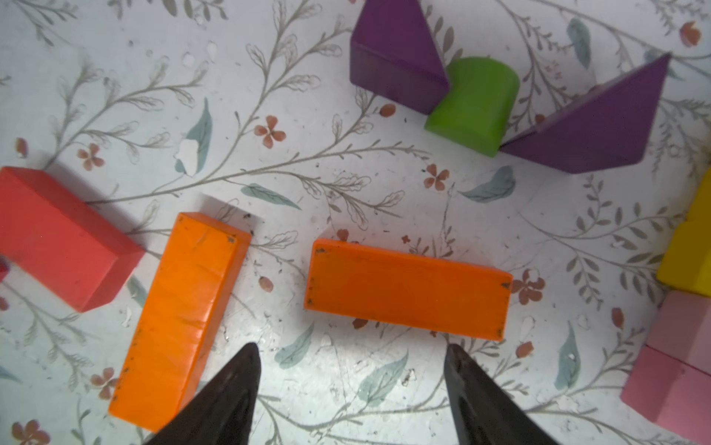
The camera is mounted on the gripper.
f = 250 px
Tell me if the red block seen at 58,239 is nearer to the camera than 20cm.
yes

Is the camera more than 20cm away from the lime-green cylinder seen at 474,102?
no

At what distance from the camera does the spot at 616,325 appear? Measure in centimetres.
12.5

